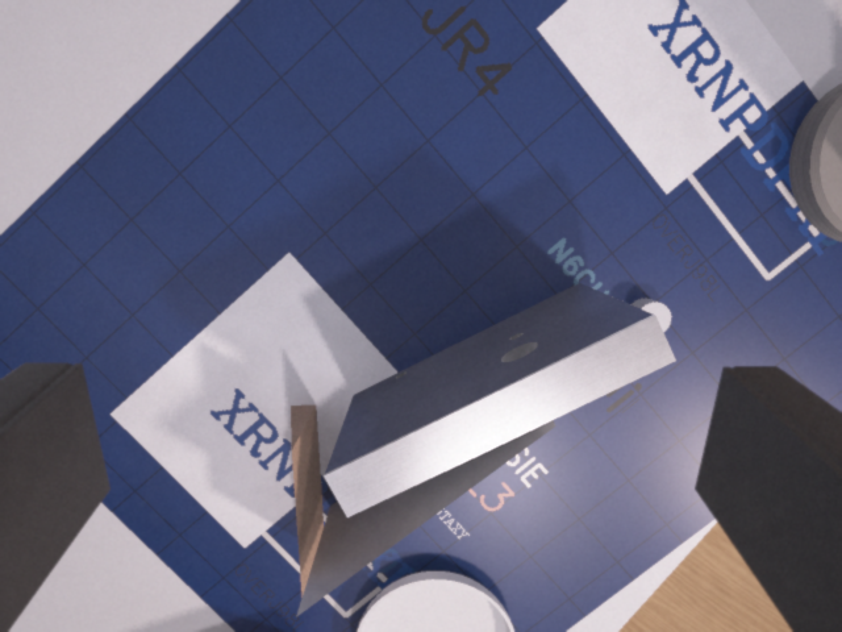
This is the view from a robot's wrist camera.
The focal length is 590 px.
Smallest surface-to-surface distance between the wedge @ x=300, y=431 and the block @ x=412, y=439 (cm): 2.2
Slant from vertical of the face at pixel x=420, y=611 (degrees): 90
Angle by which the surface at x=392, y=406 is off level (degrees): 90
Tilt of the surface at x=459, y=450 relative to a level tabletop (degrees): 0
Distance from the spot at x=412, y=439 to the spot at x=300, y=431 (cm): 8.8
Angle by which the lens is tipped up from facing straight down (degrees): 10
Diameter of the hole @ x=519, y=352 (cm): 1.8
